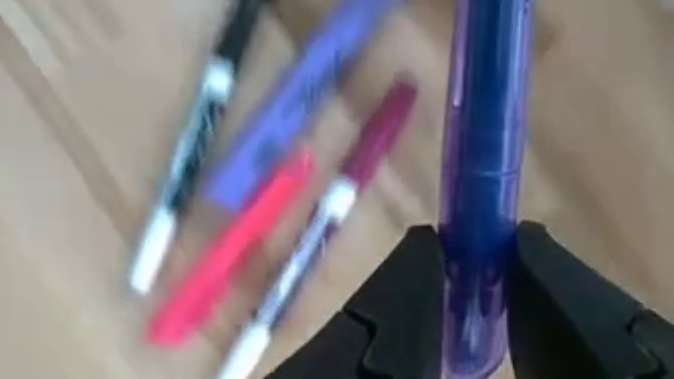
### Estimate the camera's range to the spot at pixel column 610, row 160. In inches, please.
10in

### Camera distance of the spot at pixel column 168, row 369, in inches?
10in

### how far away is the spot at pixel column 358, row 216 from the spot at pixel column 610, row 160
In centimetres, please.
10cm

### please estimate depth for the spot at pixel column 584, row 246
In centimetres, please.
24cm

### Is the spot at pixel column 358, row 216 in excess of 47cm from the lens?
no

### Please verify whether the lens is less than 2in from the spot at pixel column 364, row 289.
no

